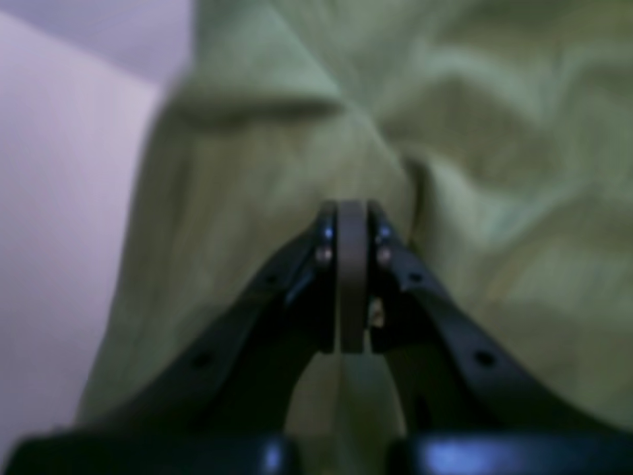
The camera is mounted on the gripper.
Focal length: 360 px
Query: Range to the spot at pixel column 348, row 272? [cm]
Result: Approximately 9.6cm.
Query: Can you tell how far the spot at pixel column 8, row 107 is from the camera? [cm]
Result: Approximately 16.1cm.
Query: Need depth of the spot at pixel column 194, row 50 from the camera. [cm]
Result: Approximately 14.7cm.
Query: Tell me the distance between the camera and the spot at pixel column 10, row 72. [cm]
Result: Approximately 16.1cm.
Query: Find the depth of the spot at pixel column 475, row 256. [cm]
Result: Approximately 13.0cm.
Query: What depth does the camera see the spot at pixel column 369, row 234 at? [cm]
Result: Approximately 10.2cm.
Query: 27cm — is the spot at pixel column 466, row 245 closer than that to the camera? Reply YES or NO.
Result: YES.
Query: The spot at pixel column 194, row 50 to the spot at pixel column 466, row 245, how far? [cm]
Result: Approximately 13.1cm.
